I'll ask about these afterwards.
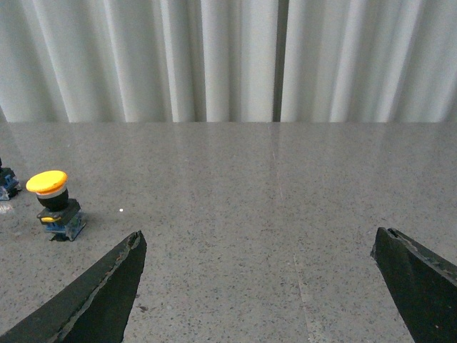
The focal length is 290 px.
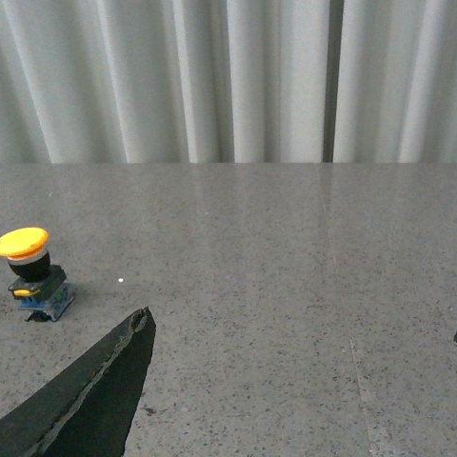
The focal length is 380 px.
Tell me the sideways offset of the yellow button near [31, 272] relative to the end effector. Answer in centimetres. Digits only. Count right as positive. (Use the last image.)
-20.1
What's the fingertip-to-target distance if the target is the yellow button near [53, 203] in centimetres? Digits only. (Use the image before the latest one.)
28.9
